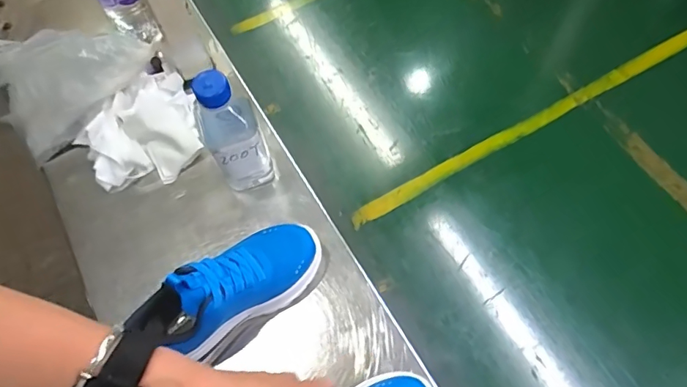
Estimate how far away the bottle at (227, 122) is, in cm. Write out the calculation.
Edge pixels: (205, 70), (251, 188)
Actual span ≈ 13.6 cm
Span in pixels = √((251 − 205)² + (188 − 70)²) = 127 px
Focal length ≈ 480 px
Distance = focal length × actual span ÷ span in pixels = 480 × 13.6 ÷ 127 = 51.4 cm
